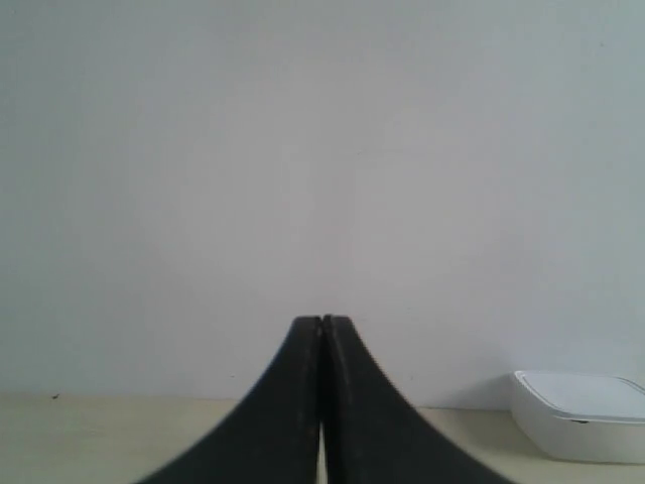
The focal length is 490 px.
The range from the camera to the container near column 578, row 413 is 60 centimetres.
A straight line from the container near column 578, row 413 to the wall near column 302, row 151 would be 46 centimetres long.
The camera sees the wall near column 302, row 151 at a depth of 63 centimetres.
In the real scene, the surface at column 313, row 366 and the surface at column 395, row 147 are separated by 57 centimetres, point to point.
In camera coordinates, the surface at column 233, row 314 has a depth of 66 centimetres.
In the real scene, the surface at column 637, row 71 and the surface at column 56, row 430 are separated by 84 centimetres, point to point.
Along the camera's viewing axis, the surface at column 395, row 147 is 64 centimetres out.
